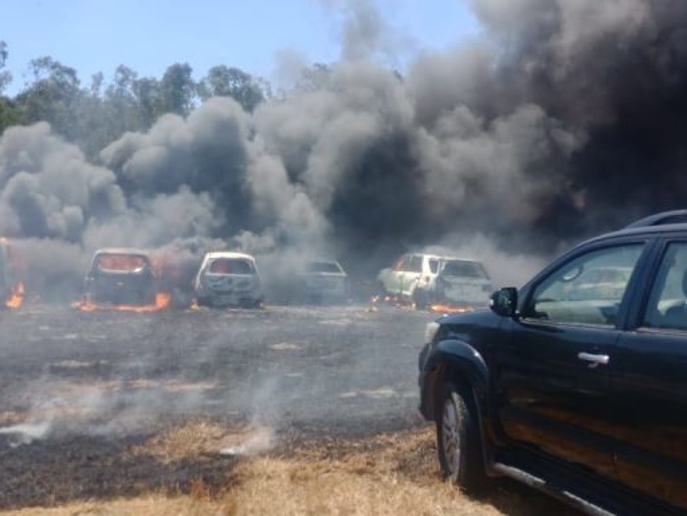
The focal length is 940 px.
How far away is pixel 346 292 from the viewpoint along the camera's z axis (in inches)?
1010

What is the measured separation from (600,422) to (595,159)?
96.6ft

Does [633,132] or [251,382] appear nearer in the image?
[251,382]

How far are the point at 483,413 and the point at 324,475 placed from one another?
1.27 metres

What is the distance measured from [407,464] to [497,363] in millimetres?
1444

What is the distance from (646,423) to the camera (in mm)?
3915

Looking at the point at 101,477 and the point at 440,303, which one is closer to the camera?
the point at 101,477

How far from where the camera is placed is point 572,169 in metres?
32.9

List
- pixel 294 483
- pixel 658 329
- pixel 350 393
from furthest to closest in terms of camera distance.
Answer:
pixel 350 393 > pixel 294 483 > pixel 658 329

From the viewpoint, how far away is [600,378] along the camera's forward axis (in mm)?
4232

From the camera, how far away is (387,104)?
1379 inches

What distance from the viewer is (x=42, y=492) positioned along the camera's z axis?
18.6ft

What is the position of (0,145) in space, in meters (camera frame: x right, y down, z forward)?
(-12.22, -4.00, 33.70)

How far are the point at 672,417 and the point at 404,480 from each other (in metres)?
2.48

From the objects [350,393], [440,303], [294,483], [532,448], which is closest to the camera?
[532,448]

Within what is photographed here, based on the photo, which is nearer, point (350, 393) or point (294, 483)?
point (294, 483)

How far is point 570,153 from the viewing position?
1284 inches

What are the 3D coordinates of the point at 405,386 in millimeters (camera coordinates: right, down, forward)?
(652, 1339, 9848)

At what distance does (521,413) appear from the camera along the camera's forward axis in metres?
4.93

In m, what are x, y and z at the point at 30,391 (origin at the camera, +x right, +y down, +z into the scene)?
(-3.14, 1.34, 9.47)

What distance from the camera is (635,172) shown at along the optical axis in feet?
105

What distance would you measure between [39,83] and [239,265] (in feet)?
127

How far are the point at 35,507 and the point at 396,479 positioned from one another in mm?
2162
